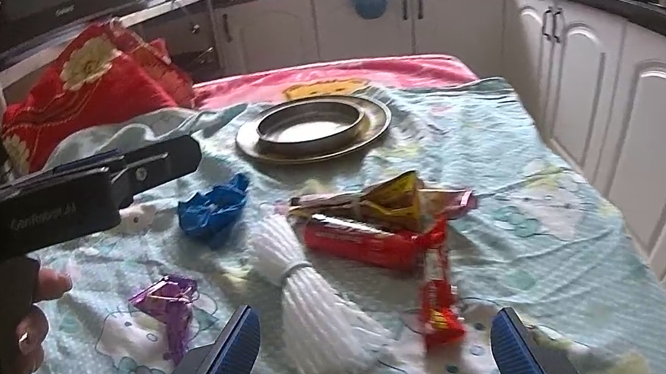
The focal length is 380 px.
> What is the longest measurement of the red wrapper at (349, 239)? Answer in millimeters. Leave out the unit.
96
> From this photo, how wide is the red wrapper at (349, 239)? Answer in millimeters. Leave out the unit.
29
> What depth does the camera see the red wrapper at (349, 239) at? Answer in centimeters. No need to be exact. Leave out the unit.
29
